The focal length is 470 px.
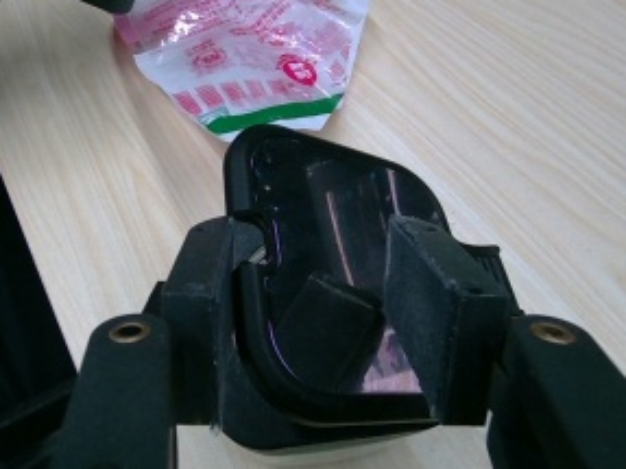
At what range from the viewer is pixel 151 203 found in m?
0.254

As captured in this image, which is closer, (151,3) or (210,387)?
(210,387)

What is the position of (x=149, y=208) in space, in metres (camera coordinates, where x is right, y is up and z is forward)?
(-0.090, 0.014, 0.252)

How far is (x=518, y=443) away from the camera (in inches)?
2.78

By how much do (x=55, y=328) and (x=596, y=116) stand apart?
37.8 centimetres

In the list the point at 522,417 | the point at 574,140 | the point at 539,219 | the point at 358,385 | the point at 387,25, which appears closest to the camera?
the point at 522,417

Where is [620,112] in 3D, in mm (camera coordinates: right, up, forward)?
(181, 73, 296)

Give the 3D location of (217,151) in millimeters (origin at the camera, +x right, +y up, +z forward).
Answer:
(-56, 48, 272)

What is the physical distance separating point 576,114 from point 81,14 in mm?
339

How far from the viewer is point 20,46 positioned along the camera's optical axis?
1.020 ft

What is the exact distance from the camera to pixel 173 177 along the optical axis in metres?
0.262

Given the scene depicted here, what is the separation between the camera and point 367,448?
0.200 m

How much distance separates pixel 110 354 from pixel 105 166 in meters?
0.230

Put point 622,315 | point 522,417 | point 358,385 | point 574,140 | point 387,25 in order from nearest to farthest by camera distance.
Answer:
point 522,417 < point 358,385 < point 622,315 < point 574,140 < point 387,25

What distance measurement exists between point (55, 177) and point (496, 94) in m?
0.269

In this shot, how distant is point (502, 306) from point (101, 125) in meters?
0.271

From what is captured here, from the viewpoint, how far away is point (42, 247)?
0.784ft

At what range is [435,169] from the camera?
271mm

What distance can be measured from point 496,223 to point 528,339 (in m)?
0.197

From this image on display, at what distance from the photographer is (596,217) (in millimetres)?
260

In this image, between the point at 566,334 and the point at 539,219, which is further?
the point at 539,219

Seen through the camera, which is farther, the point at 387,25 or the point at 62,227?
the point at 387,25

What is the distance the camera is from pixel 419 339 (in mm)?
89
